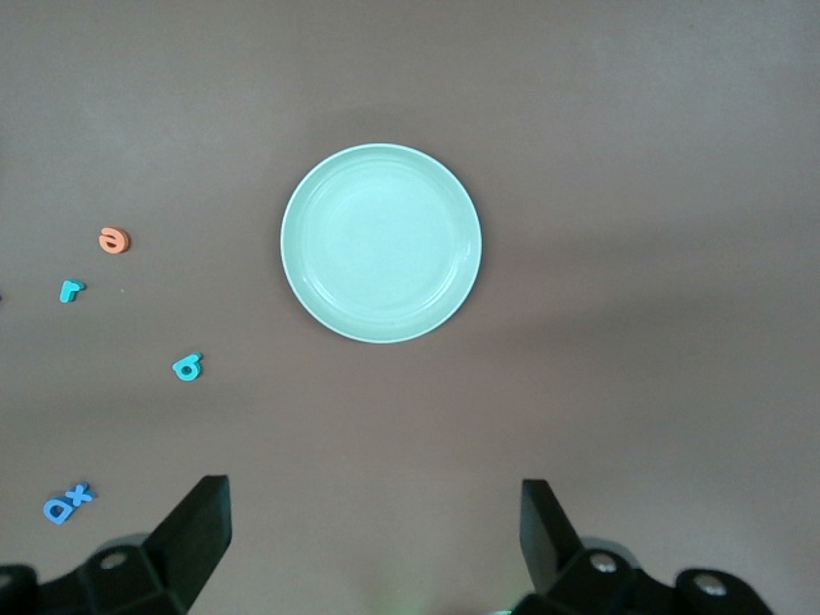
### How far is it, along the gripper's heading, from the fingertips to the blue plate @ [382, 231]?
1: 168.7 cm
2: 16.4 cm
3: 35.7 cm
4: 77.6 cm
3

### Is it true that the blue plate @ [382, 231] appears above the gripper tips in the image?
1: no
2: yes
2

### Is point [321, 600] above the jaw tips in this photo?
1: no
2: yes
1

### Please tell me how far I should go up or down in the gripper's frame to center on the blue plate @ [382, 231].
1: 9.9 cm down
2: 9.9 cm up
2

